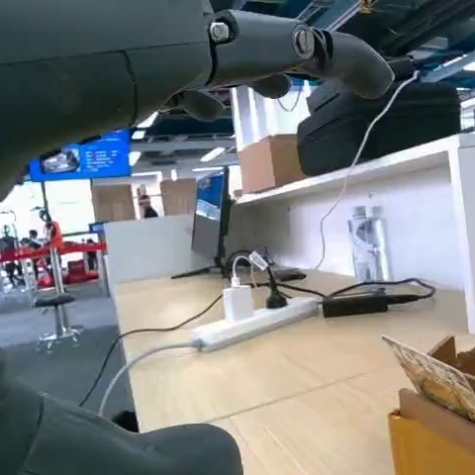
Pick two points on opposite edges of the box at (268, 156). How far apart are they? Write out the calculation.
Real size ≈ 11.5 cm
Edge pixels: (264, 139), (275, 187)
Size in pixels = √((275 − 264)² + (187 − 139)²) = 49 px
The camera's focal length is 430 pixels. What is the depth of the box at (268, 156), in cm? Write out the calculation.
Depth = focal length × real size ÷ size in pixels = 430 × 11.5 ÷ 49 = 100.9 cm
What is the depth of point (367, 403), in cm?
38.5
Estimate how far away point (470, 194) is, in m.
0.51
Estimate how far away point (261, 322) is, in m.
0.65
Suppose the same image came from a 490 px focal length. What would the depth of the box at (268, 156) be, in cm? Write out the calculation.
Depth = focal length × real size ÷ size in pixels = 490 × 11.5 ÷ 49 = 115.0 cm
